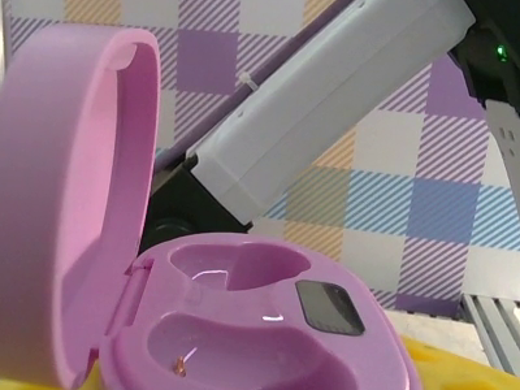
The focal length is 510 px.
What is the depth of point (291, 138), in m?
0.29
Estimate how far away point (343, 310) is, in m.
0.07
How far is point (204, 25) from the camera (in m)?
0.72
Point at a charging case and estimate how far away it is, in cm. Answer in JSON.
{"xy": [252, 363], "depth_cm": 6.5}
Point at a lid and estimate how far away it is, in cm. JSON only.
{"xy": [65, 161], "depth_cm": 4.9}
